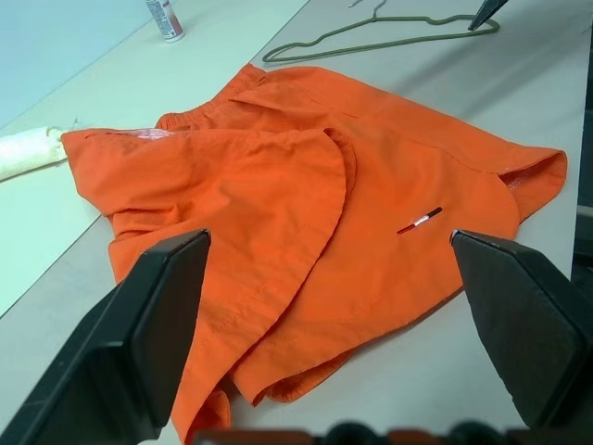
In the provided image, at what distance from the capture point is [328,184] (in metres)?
0.284

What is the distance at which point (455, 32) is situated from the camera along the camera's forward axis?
40.4cm

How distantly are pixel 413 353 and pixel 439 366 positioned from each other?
0.55 inches

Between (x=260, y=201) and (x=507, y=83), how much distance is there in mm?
243

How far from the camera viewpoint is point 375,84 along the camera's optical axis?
38.4 cm

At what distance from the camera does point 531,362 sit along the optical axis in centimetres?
7.0

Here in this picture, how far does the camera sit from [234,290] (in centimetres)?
24.2

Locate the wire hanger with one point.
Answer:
(389, 32)

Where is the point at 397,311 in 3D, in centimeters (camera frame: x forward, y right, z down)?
(20.1, 5.6, 4.8)

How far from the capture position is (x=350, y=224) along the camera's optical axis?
0.845 feet

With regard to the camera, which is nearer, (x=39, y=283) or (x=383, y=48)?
(x=39, y=283)

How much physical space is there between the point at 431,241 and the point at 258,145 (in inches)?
7.04

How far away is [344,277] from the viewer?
0.230 m

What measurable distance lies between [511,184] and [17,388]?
371mm

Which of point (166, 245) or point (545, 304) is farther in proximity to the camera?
point (166, 245)

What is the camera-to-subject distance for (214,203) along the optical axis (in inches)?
12.14

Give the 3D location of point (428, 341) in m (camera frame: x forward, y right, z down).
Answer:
(0.198, 0.072, 0.064)

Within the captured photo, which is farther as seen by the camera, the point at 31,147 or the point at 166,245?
the point at 31,147
